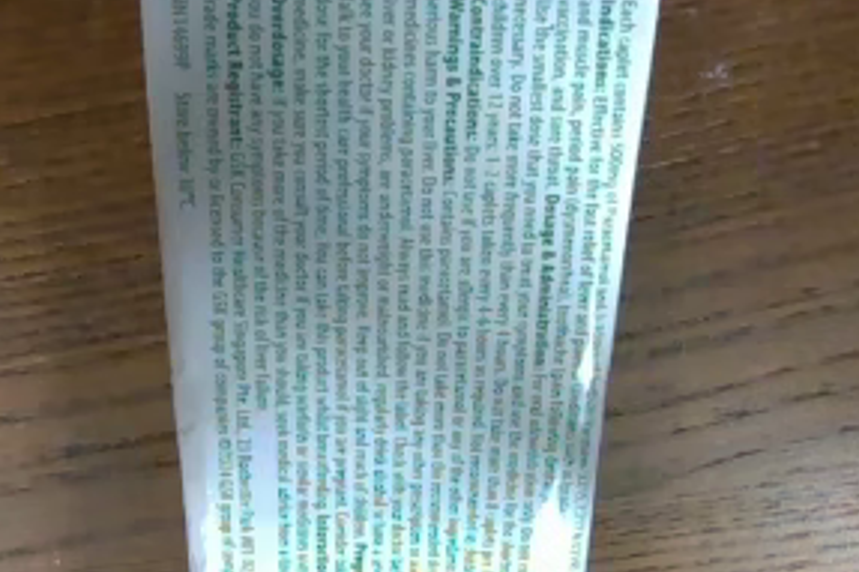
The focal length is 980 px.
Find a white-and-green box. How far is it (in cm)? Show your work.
Location: (405, 408)
Edge pixels: (178, 423), (600, 423)
Apparent span = 600 - 178 = 422 px
Real span ≈ 4.7 cm
Distance from the camera = focal length × real span / apparent span = 980 × 4.7 / 422 = 10.9 cm
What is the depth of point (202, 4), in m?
0.09
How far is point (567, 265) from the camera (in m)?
0.10
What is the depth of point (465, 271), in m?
0.10
